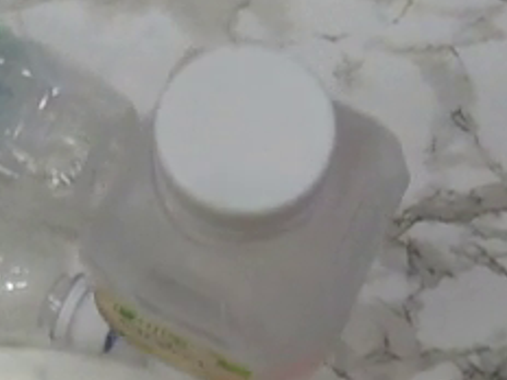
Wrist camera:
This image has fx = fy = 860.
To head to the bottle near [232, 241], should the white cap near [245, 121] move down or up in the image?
down
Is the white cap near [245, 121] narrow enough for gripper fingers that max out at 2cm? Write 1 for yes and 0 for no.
0
